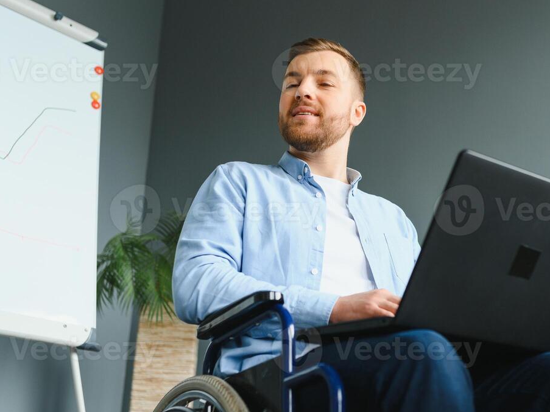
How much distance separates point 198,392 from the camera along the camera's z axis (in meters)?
1.27

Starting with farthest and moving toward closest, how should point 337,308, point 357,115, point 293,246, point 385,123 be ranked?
point 385,123
point 357,115
point 293,246
point 337,308

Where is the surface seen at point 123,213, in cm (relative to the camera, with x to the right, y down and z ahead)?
(-68, 3, 342)

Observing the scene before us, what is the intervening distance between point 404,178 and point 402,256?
1466mm

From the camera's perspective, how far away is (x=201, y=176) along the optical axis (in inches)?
142

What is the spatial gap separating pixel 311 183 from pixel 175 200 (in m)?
1.97

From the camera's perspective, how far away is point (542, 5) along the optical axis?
315cm

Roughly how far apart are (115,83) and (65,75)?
98 centimetres

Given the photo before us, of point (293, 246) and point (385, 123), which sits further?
point (385, 123)

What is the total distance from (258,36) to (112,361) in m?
1.72

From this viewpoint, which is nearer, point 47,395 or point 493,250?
point 493,250

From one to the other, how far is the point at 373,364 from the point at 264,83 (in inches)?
107

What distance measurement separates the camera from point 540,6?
3.15 m

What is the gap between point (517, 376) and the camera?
125 cm

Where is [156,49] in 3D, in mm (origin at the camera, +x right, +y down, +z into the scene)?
(-606, -804, 3920)

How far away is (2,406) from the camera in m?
2.69

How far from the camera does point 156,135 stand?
149 inches

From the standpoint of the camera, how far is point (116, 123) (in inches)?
138

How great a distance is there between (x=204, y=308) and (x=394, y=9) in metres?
2.47

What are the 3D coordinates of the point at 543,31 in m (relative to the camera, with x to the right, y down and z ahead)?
(1.14, -0.75, 3.10)

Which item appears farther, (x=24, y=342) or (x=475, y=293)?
(x=24, y=342)

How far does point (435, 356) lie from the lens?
3.37ft

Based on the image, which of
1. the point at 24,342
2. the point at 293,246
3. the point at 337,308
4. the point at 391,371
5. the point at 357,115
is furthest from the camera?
the point at 24,342
